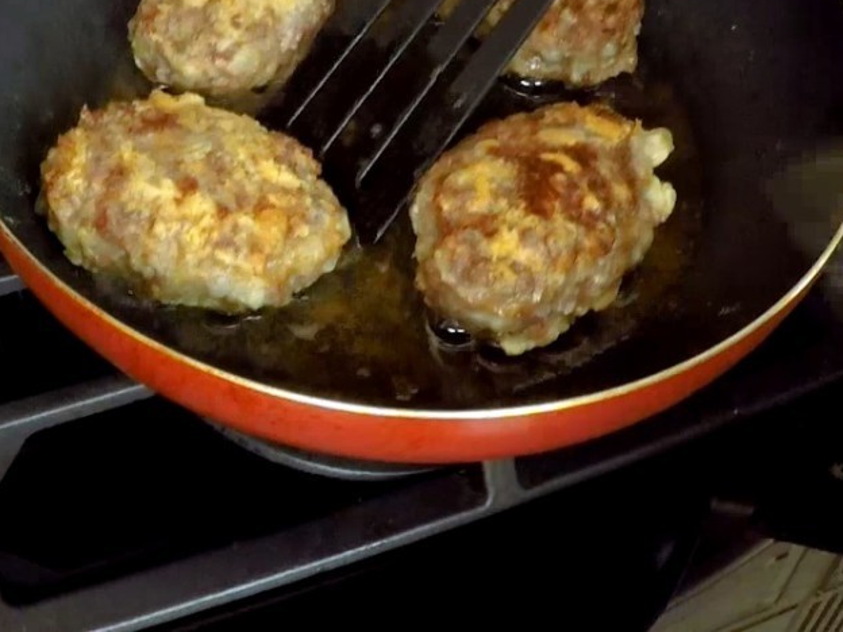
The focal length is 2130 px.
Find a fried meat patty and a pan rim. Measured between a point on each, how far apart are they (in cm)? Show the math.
Fried meat patty: pixel (192, 205), depth ≈ 63.6 cm
Pan rim: pixel (396, 409), depth ≈ 55.5 cm
Difference across the image ≈ 7.5 cm
Depth difference = 63.6 − 55.5 = 8.1 cm
Total distance = √(difference across the image² + depth difference²) = √(7.5² + 8.1²) = 11.0 cm
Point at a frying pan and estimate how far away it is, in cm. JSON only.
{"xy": [368, 320], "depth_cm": 65.1}
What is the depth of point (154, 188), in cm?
63.7
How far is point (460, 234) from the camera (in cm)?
63.6
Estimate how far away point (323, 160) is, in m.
0.667
